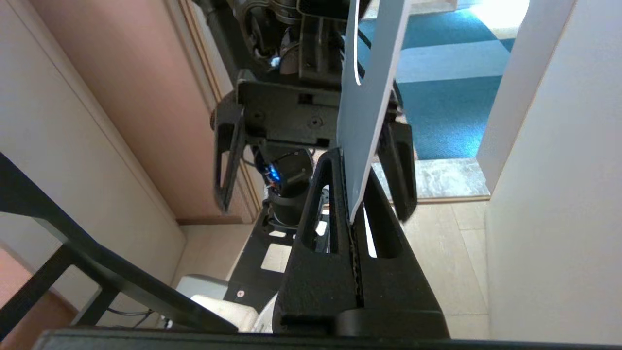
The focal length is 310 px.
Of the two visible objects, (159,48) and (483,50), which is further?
(483,50)

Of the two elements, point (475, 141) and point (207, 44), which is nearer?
point (207, 44)

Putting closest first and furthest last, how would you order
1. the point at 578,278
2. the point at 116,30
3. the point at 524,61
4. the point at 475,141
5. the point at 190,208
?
1. the point at 578,278
2. the point at 116,30
3. the point at 524,61
4. the point at 190,208
5. the point at 475,141

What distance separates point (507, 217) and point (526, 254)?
19.8 cm

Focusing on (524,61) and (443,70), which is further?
(443,70)

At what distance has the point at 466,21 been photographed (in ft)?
8.090

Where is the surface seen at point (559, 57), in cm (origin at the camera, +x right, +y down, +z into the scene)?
(56.4, -27.7, 70.3)

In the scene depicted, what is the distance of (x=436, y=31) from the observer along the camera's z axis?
241.9 centimetres

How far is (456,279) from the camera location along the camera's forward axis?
3.384 feet

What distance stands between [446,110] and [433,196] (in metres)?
0.653

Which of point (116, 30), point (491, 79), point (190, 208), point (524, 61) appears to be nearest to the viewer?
point (116, 30)

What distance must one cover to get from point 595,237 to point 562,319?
16.4cm

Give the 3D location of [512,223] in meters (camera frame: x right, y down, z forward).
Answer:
(0.556, 0.125, 0.859)

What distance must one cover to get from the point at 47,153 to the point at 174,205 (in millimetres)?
496

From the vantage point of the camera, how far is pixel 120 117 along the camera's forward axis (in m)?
0.913

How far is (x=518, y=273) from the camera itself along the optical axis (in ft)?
2.484

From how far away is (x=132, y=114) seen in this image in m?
0.907

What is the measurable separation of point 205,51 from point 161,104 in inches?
8.36

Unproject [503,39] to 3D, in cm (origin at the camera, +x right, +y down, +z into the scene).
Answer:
(134.1, -97.3, 215.5)

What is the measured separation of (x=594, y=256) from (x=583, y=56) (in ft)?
1.260

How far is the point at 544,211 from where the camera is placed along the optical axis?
671mm

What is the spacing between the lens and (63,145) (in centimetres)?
75.7

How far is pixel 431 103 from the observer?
1.751 m
